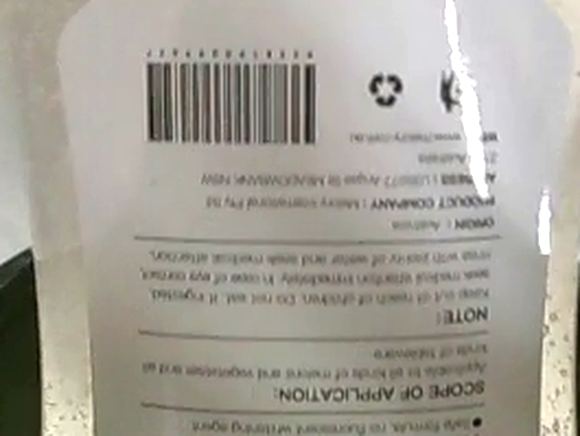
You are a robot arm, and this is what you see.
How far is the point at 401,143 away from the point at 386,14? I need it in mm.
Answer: Approximately 16 millimeters
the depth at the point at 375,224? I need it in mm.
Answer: Approximately 109 millimeters
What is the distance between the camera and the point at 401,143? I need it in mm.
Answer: Approximately 107 millimeters
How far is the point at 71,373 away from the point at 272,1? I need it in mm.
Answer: Approximately 58 millimeters
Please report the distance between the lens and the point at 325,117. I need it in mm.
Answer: Approximately 106 millimeters
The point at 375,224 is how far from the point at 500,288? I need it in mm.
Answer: Approximately 20 millimeters
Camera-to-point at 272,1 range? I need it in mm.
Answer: Approximately 105 millimeters
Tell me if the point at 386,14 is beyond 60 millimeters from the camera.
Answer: Yes
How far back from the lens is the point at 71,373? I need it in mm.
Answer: Approximately 121 millimeters
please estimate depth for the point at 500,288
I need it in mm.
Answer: Approximately 113 millimeters
